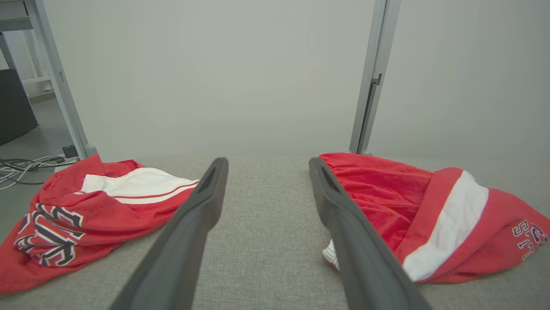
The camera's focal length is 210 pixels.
[request] Work out whether the spot at (499,286) or the spot at (396,128) is the more distant one.
[reply] The spot at (396,128)
[request] Find the depth of the spot at (324,97).
[reply] Around 67.4 cm
[request] Tell me the distance between the camera and the shorts near (388,203).
[reply] Around 27.5 cm
[request] Please determine how far apart the spot at (396,128) and the shorts near (388,203) are.
[reply] Around 53.3 cm
[request] How far off is the spot at (248,285) from whoever took this picture?
[reply] Around 20.2 cm
[request] Who's farther from the camera here, the spot at (365,169) or the spot at (444,97)?
[reply] The spot at (444,97)
[request] Next, the distance between the spot at (324,97) and the spot at (248,285).
[reply] Around 59.3 cm
[request] Need depth of the spot at (317,140) from the camera.
[reply] Around 74.0 cm
